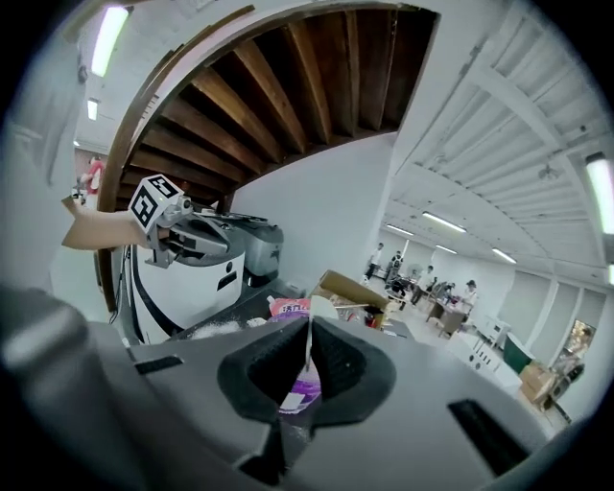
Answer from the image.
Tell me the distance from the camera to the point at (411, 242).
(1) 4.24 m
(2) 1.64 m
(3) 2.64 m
(1)
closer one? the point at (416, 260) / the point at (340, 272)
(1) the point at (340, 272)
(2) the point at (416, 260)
(1)
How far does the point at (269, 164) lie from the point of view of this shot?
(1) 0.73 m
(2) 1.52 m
(2)
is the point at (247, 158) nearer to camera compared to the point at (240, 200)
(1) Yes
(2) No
(1)
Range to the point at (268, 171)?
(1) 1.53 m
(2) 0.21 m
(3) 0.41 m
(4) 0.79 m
(1)
